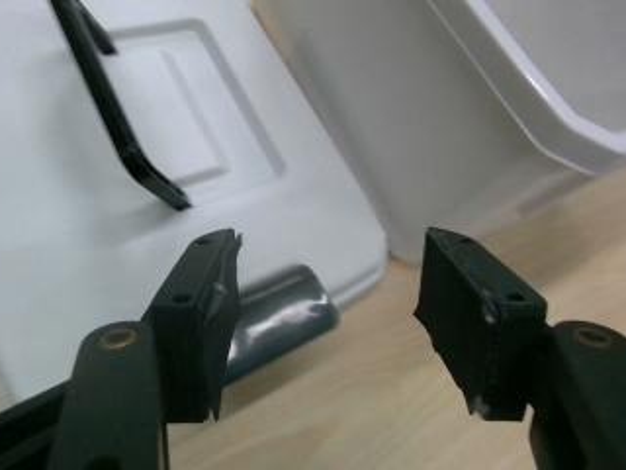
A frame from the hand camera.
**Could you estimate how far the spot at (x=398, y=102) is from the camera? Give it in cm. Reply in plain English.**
From where the picture was taken, the spot at (x=398, y=102) is about 19.0 cm away.

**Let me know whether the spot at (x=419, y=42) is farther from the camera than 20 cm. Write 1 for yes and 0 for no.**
0

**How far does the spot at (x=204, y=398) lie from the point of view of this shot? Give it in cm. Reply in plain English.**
In camera coordinates, the spot at (x=204, y=398) has a depth of 7.6 cm.

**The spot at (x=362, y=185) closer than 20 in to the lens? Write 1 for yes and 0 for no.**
1

